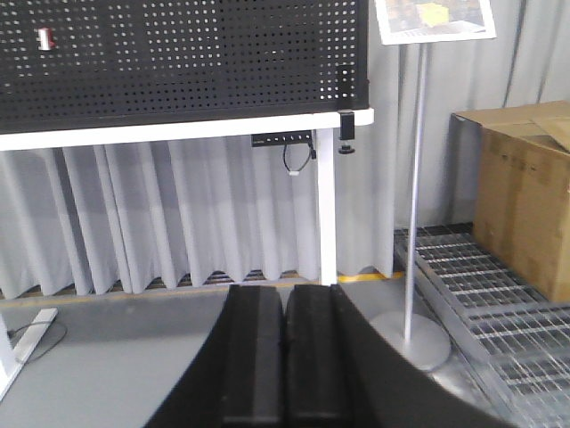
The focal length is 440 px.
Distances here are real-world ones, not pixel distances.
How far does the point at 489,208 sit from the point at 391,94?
530mm

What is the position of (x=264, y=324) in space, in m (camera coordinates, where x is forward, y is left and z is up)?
(0.094, 0.004, -0.026)

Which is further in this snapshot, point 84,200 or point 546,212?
point 84,200

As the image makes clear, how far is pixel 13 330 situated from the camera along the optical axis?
5.405 ft

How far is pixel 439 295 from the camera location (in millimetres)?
1487

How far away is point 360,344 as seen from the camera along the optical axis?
0.086m

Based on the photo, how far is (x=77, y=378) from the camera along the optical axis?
4.624 ft

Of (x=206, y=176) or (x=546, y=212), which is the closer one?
(x=546, y=212)

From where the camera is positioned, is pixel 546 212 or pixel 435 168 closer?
pixel 546 212

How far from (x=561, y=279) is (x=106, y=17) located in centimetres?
135.3

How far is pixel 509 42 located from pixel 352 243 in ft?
3.216

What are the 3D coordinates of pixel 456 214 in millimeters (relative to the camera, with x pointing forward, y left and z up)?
(1995, -777, -65)

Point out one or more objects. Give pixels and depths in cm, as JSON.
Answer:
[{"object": "cardboard box", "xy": [522, 193], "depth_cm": 137.9}]

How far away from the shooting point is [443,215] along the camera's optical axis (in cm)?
198.5

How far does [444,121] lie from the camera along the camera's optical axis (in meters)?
1.791

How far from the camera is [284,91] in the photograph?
916 mm

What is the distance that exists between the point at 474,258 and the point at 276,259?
743 millimetres

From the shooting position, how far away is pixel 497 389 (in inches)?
46.67
